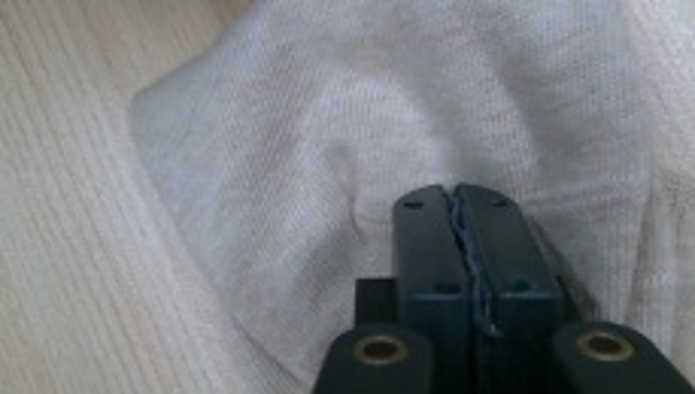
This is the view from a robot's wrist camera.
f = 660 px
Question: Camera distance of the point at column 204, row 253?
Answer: around 11.0 cm

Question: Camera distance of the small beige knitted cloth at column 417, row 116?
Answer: around 9.9 cm

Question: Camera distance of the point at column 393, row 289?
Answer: around 7.8 cm

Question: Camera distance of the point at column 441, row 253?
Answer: around 7.4 cm

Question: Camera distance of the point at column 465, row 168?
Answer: around 9.8 cm

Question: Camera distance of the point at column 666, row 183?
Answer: around 11.4 cm

